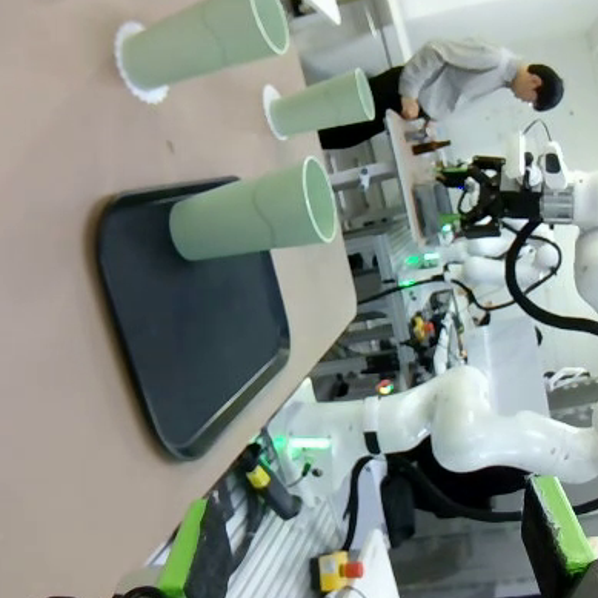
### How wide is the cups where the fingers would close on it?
0.073 meters

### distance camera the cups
0.522 meters

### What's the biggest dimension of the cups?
0.176 meters

